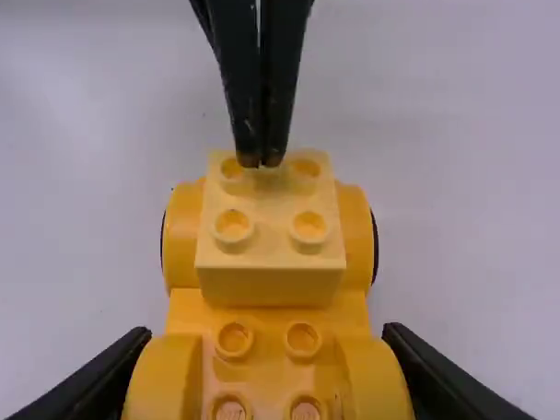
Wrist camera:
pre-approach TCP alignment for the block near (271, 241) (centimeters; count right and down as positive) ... [0.0, -3.2]
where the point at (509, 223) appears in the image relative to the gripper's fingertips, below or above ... above
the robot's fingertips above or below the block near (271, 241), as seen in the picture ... below
